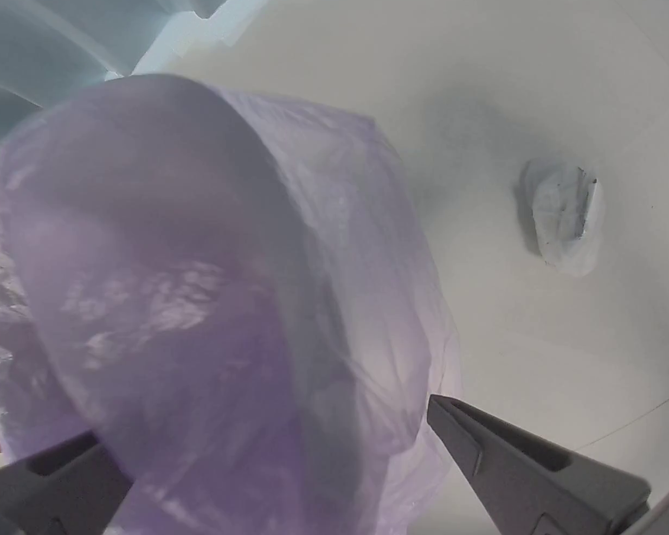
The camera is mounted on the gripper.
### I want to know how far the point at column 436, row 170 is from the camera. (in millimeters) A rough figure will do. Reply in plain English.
Measured from the camera, the point at column 436, row 170 is 280 millimetres away.

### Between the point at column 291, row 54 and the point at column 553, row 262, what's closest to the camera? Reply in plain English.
Between the point at column 291, row 54 and the point at column 553, row 262, the one more in the foreground is the point at column 553, row 262.

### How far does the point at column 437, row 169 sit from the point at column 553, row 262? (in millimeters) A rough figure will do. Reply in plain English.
The point at column 437, row 169 lies at a distance from the point at column 553, row 262 of about 144 millimetres.

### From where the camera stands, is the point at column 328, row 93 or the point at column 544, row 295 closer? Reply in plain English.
Of the point at column 544, row 295 and the point at column 328, row 93, the one nearer the lens is the point at column 544, row 295.

